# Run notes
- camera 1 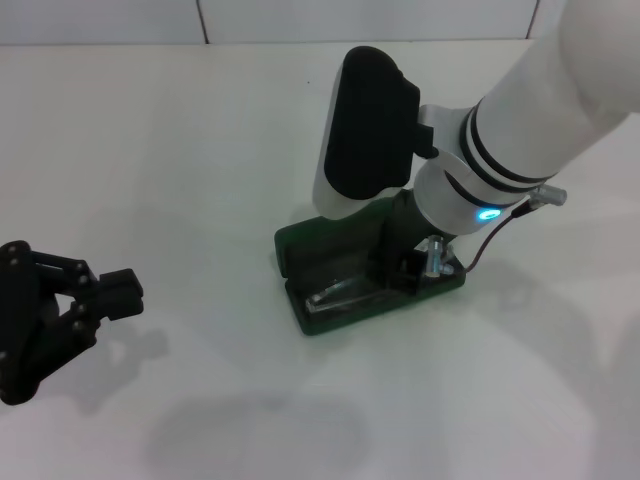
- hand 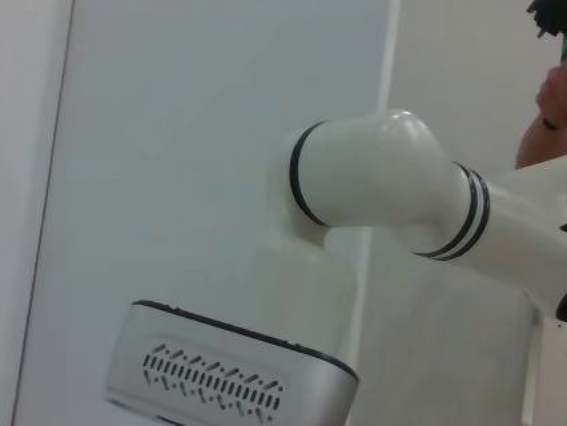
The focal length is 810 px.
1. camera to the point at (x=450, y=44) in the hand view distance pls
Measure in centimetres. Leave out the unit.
211.0
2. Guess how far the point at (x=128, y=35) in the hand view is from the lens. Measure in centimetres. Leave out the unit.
99.1
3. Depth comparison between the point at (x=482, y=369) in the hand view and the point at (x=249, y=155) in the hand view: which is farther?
point at (x=482, y=369) in the hand view
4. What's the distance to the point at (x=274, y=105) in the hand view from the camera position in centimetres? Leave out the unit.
95.9
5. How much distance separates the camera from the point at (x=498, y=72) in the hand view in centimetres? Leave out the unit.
208.5
